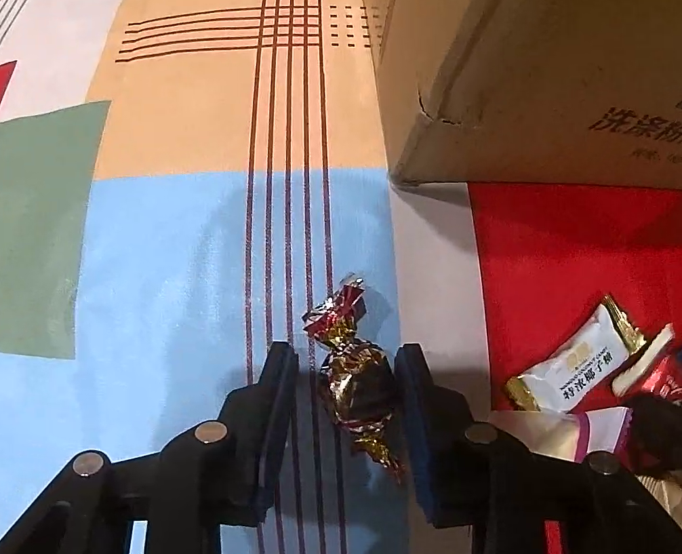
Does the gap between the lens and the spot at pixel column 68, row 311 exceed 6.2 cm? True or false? true
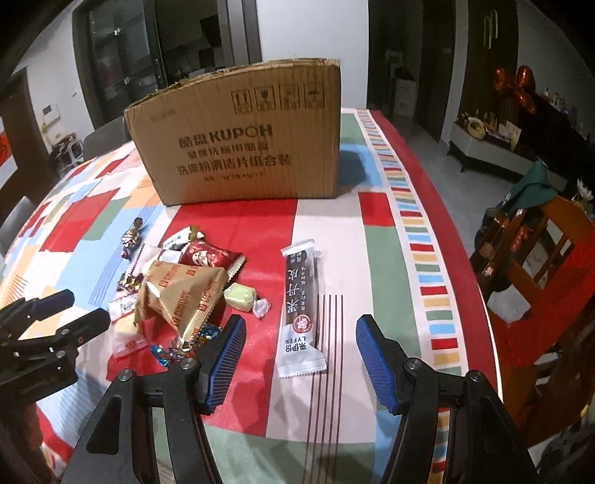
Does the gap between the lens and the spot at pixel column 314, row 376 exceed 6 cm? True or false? true
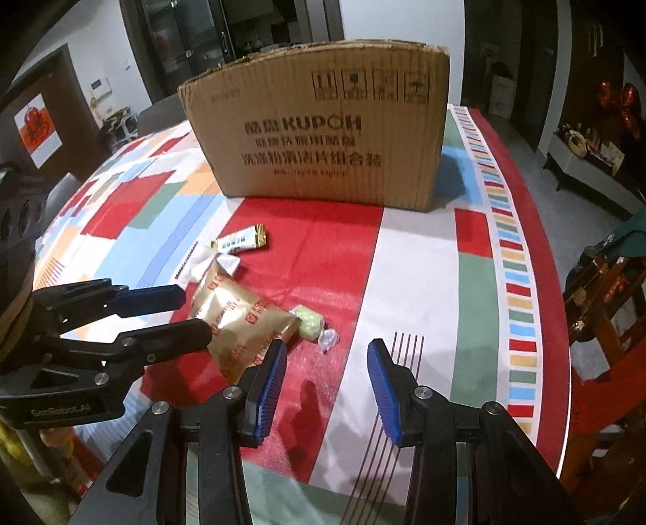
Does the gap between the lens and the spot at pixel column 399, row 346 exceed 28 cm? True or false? false
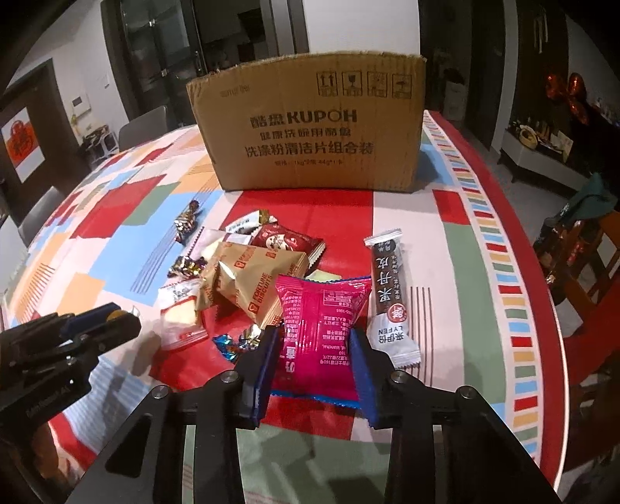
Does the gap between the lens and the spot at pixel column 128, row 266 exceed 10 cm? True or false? true
